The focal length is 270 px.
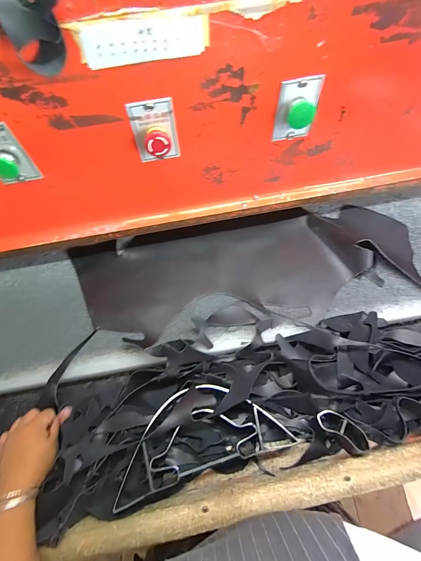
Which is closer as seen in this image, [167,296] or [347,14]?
[347,14]

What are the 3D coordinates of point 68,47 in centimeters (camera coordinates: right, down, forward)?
(-15.3, -25.2, 29.0)

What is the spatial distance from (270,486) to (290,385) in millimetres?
146

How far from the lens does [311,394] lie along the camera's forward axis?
18.74 inches

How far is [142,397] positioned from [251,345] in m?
0.209

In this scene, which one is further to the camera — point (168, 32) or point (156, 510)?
point (156, 510)

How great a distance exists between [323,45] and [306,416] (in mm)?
528

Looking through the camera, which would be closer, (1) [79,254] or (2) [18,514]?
(2) [18,514]

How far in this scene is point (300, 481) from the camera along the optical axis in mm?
389

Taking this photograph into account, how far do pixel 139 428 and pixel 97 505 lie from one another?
0.346 ft

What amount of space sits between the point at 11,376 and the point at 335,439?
545 millimetres

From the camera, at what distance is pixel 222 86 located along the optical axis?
35.8cm

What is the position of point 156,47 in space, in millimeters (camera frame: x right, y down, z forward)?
(-61, -264, 306)

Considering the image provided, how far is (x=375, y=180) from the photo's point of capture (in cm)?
56.6

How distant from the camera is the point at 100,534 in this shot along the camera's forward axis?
36.1 centimetres

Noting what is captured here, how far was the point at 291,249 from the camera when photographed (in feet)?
1.821

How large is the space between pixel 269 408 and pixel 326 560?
0.259 m

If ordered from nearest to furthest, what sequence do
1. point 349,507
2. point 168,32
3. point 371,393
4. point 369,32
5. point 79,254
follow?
point 168,32 → point 369,32 → point 371,393 → point 79,254 → point 349,507

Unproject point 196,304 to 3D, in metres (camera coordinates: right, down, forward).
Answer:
(-0.027, 0.046, 0.530)

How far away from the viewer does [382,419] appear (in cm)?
43.2

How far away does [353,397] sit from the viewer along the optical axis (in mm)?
441

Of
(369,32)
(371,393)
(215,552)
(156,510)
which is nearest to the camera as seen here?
(215,552)

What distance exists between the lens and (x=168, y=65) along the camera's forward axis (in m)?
0.329
